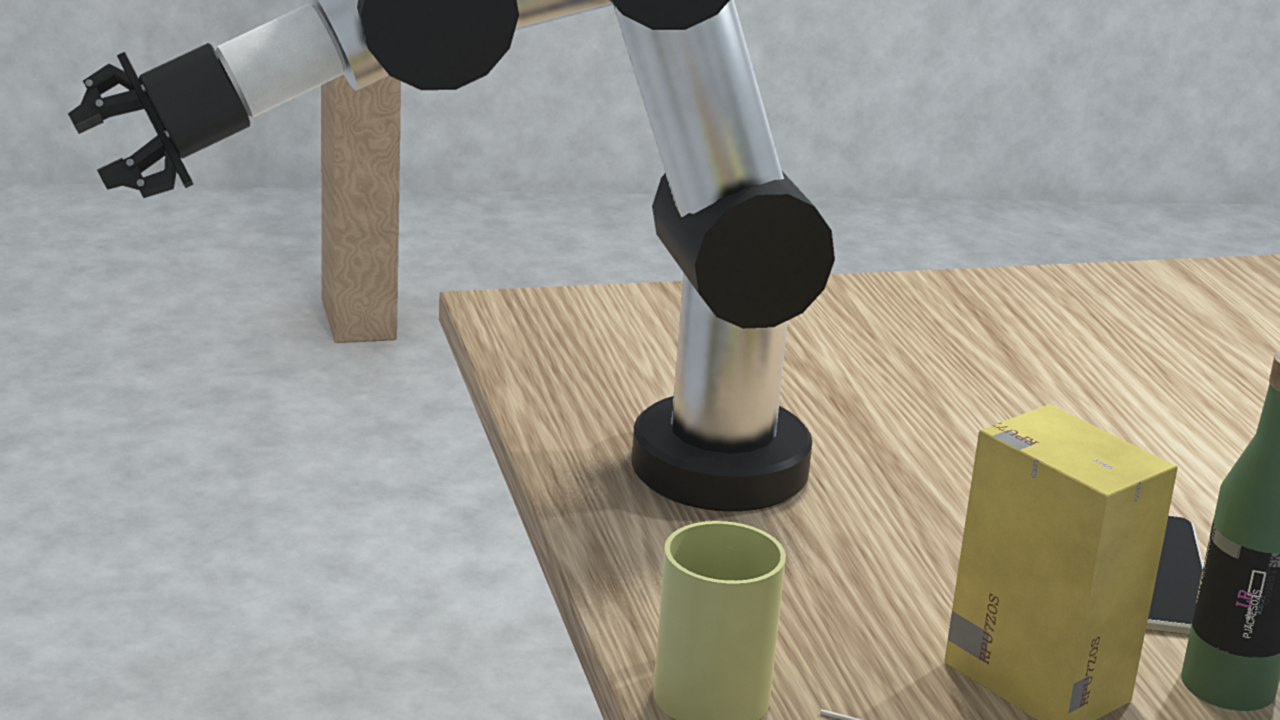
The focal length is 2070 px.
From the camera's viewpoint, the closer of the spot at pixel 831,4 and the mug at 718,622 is the mug at 718,622.
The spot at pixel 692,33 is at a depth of 1.36 meters.
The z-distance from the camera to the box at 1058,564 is 1.24 meters.
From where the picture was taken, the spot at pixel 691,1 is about 1.33 meters away.
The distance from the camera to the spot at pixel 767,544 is 1.26 meters.
